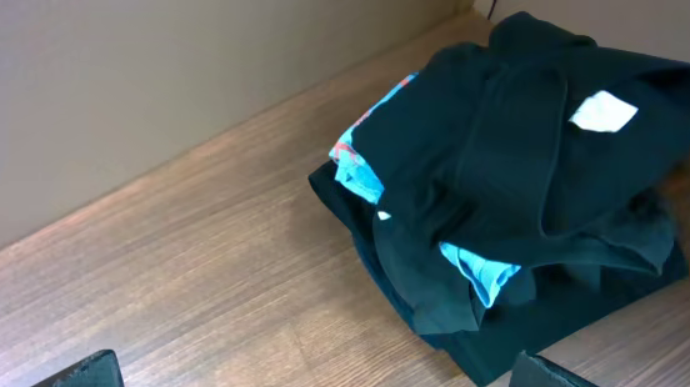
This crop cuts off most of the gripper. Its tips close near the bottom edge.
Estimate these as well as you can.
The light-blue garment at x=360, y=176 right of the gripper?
Yes

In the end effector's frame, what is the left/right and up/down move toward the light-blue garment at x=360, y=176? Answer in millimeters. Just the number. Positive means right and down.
[33, 55]

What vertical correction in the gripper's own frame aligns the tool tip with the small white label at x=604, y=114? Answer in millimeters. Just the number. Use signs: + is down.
-27

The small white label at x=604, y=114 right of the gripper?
Yes

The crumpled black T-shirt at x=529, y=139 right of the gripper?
Yes

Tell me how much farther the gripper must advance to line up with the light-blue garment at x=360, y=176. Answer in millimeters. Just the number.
318

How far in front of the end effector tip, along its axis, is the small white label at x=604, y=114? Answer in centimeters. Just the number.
20

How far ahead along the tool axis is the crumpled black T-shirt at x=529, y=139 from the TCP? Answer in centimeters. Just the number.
20

